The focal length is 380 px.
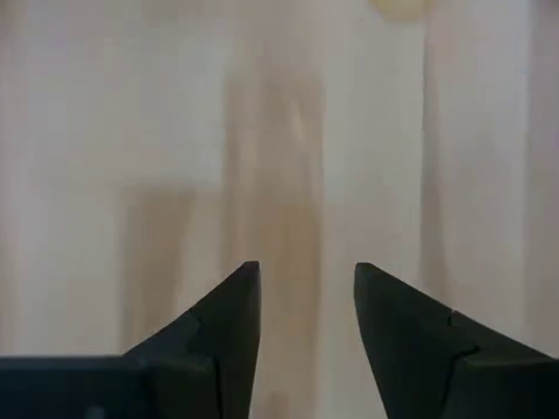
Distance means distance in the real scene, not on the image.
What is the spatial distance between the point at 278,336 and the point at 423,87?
12.6cm

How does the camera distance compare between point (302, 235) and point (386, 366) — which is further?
point (302, 235)

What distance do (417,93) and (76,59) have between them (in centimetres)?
14.9

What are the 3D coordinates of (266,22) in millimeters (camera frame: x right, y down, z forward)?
(-6, -81, 164)

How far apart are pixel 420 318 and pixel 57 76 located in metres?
0.171

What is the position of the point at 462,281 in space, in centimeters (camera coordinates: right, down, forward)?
(8.1, 3.2, 16.6)

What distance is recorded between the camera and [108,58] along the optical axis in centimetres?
16.2

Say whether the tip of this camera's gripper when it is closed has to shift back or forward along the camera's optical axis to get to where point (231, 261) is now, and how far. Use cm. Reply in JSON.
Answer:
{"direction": "forward", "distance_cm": 5.4}

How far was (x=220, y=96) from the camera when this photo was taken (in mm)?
163

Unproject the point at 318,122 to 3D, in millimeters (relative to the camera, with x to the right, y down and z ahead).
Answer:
(17, -38, 164)

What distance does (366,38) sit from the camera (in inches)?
6.49

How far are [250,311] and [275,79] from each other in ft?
0.371

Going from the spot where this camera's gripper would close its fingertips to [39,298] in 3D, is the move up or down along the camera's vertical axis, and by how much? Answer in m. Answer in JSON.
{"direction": "down", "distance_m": 0.019}

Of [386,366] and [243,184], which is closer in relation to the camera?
[386,366]

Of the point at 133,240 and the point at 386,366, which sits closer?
the point at 386,366

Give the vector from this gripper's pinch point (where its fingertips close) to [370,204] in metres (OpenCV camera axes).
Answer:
(0.031, -0.022, 0.056)

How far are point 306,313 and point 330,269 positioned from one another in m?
0.022

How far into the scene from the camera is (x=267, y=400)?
164mm

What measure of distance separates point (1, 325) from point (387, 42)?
208mm

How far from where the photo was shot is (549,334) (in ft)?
0.549

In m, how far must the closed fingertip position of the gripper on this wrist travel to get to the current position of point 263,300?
0.060

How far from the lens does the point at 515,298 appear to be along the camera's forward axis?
0.548 feet

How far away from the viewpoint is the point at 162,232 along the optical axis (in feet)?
0.533

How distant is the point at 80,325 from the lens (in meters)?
0.162

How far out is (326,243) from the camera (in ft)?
0.540
